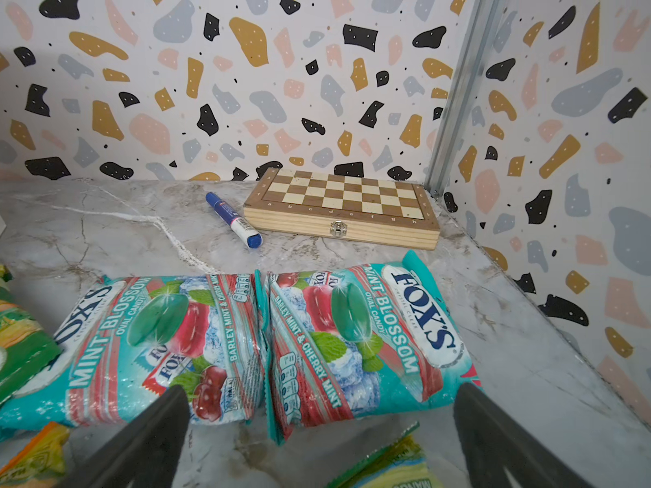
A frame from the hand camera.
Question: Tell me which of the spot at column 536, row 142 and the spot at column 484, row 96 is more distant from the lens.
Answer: The spot at column 484, row 96.

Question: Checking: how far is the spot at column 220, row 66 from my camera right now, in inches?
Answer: 15.8 inches.

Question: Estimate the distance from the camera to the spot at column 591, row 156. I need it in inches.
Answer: 11.3 inches.

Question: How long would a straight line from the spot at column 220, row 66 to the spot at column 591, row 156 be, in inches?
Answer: 18.7 inches.

